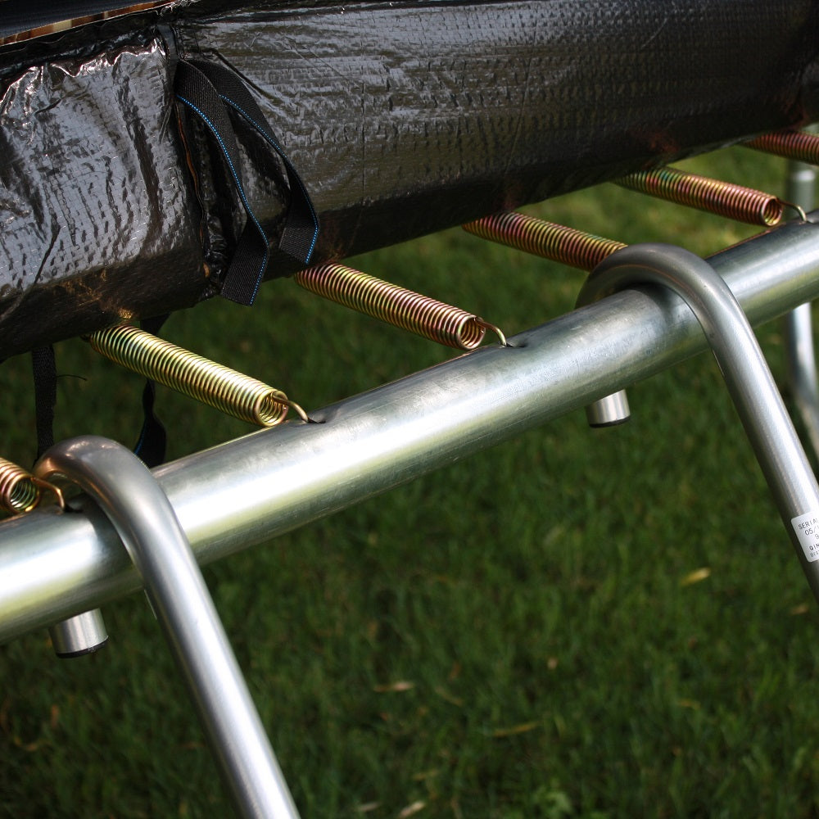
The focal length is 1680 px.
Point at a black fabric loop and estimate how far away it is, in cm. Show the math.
Position in the image: (219, 120)
Edges: (207, 61), (253, 300)
Span in the image = √((253 - 207)² + (300 - 61)²) = 243 px
Physical span ≈ 16.3 cm
Distance from the camera = focal length · physical span / span in the image = 1680 · 16.3 / 243 = 112.7 cm
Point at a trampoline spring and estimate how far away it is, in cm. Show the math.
Position in the image: (194, 375)
Edges: (92, 332), (309, 419)
Span in the image = √((309 - 92)² + (419 - 332)²) = 234 px
Physical span ≈ 14.8 cm
Distance from the camera = focal length · physical span / span in the image = 1680 · 14.8 / 234 = 106.3 cm
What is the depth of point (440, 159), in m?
1.223
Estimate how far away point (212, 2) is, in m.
1.141
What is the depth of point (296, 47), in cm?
116.0
